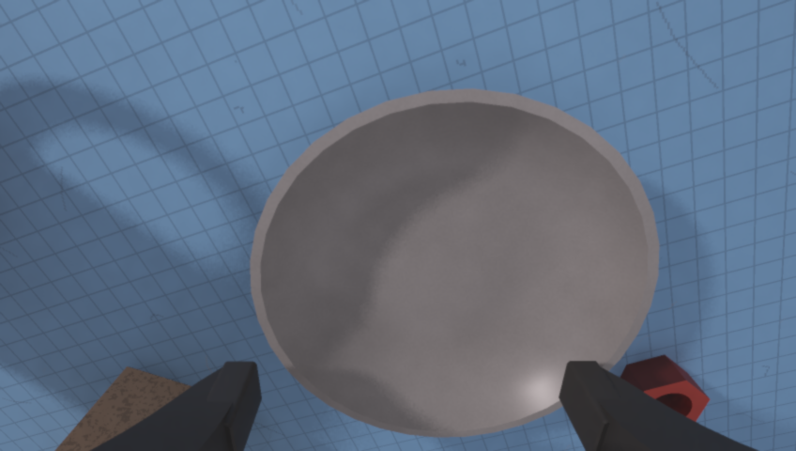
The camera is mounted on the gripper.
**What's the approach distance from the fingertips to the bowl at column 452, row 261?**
3 centimeters

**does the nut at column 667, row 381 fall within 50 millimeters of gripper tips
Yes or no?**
no

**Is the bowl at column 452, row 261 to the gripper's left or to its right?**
right

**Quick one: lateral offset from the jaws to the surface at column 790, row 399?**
right: 16 centimeters

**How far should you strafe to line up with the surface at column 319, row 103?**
left: 3 centimeters

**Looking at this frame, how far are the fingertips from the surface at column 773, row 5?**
14 centimeters

